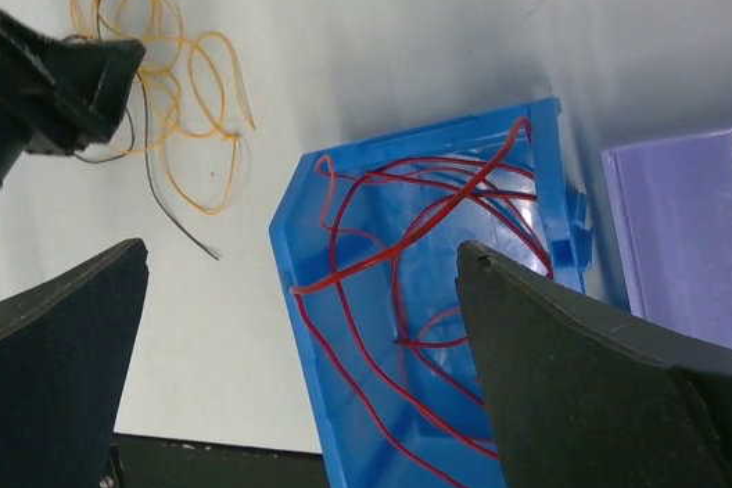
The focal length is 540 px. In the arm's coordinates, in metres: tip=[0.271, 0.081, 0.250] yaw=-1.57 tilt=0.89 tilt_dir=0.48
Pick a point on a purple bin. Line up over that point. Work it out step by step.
Purple bin: at (675, 189)
Going straight down, the gripper lands at: (483, 172)
Error right in the picture ≈ 0.103 m
Error up in the picture ≈ -0.005 m
Picture right, in the arm's axes = (cos(yaw), sin(yaw)) = (cos(-1.57), sin(-1.57)) = (0.001, -1.000)
Picture up, in the arm's axes = (-sin(yaw), cos(yaw)) = (1.000, 0.001)
Move = error right · picture right + error up · picture up = 0.103 · (0.001, -1.000) + (-0.005) · (1.000, 0.001) = (-0.005, -0.103) m
Target = tip + move = (0.271, 0.081) + (-0.005, -0.103) = (0.266, -0.022) m
Distance to move = √((-0.005)² + (-0.103)²) = 0.103 m
Lined up already (within 0.02 m)? 0.103 ≥ 0.02, so no
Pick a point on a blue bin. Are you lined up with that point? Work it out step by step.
Blue bin: at (376, 481)
Going straight down, the gripper lands at: (483, 172)
Error right in the picture ≈ -0.044 m
Error up in the picture ≈ -0.189 m
Picture right, in the arm's axes = (cos(yaw), sin(yaw)) = (cos(-1.57), sin(-1.57)) = (0.001, -1.000)
Picture up, in the arm's axes = (-sin(yaw), cos(yaw)) = (1.000, 0.001)
Move = error right · picture right + error up · picture up = -0.044 · (0.001, -1.000) + (-0.189) · (1.000, 0.001) = (-0.189, 0.044) m
Target = tip + move = (0.271, 0.081) + (-0.189, 0.044) = (0.082, 0.125) m
Distance to move = √((-0.189)² + 0.044²) = 0.194 m
Lined up (within 0.02 m)? 0.194 ≥ 0.02, so no
